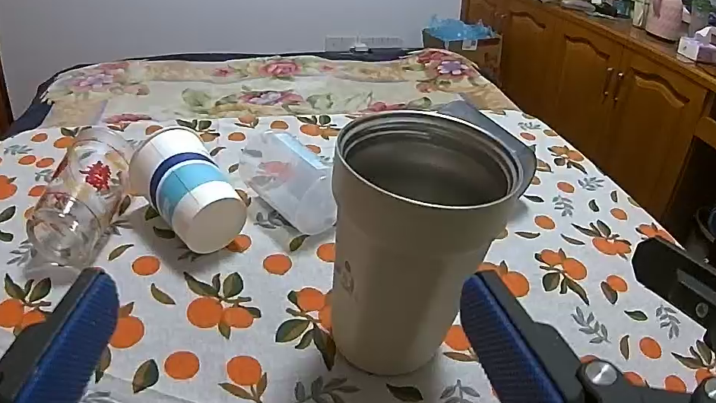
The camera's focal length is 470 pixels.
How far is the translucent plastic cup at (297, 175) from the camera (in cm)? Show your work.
Actual span ≈ 5.5 cm
Endpoints: (270, 206), (318, 153)
Span in the image = sqrt((318 - 270)^2 + (206 - 153)^2) = 72 px
Distance = focal length * actual span / span in the image = 470 * 5.5 / 72 = 35.9 cm
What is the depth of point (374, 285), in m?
0.208
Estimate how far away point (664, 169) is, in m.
1.136
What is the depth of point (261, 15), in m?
2.221
